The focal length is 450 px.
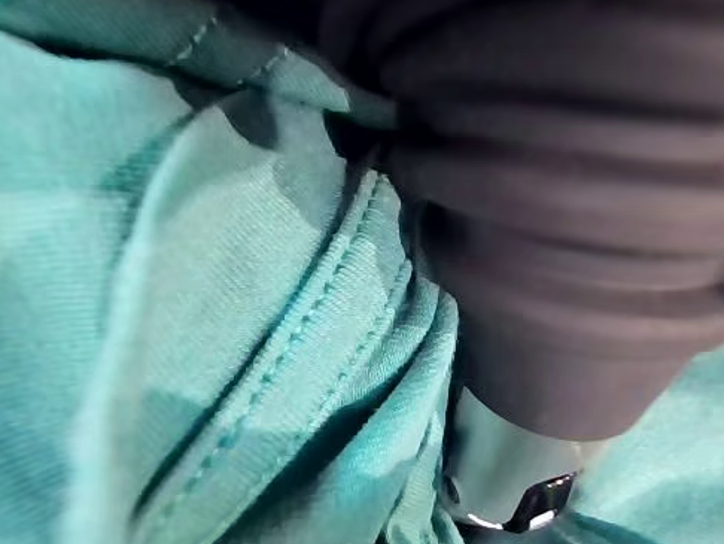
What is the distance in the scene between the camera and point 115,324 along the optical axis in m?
0.06

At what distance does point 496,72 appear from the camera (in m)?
0.07

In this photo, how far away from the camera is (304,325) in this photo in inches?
2.53

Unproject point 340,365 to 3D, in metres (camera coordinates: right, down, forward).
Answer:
(-0.003, 0.014, 0.066)

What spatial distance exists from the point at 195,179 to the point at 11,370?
0.121ft

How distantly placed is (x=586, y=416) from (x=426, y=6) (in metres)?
0.07

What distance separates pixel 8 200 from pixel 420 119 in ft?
0.21

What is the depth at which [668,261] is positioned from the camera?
7.0 cm

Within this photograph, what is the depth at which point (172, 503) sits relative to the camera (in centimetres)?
6.2

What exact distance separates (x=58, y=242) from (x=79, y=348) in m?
0.02

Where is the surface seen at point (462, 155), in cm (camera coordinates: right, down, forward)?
(1.5, -1.7, 7.1)

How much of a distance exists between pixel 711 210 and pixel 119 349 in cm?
8.5

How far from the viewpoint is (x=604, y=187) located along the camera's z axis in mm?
66

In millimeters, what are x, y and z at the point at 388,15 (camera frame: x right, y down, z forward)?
(4, -38, 72)

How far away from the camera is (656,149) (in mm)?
61

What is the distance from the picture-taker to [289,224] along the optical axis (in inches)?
2.64

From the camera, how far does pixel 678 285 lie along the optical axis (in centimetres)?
7.3

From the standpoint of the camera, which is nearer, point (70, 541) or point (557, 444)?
point (70, 541)
